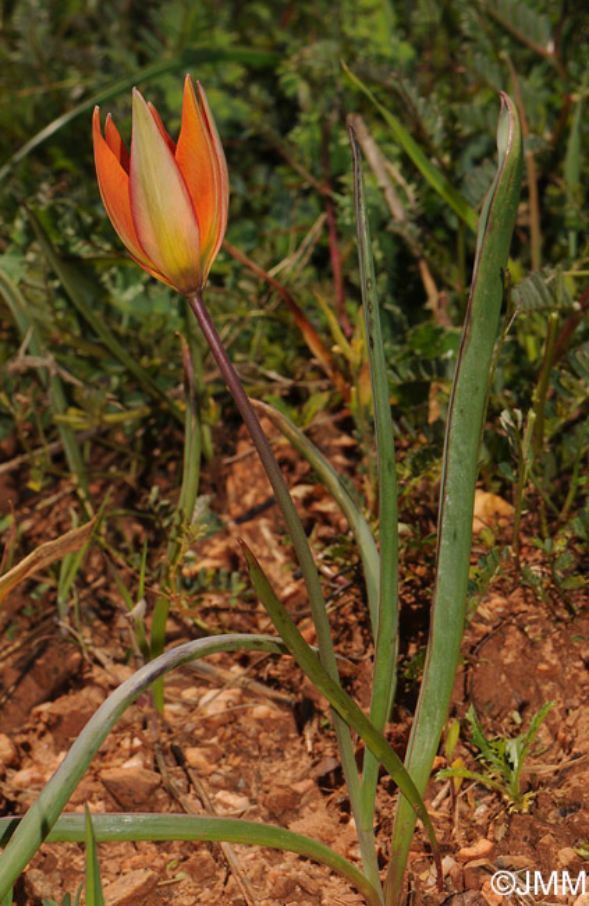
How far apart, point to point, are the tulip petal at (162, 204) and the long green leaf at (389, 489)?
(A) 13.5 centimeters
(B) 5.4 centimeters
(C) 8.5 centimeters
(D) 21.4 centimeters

C

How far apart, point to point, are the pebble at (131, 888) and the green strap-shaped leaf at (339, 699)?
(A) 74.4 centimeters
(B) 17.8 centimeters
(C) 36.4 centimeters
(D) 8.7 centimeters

D

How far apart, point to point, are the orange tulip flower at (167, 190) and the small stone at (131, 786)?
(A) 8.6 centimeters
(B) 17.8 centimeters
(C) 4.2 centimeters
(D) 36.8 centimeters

B

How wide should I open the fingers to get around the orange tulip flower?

2.5 centimeters.

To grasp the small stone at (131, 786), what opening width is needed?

1.1 centimeters.

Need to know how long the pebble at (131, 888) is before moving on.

1.4 centimeters.

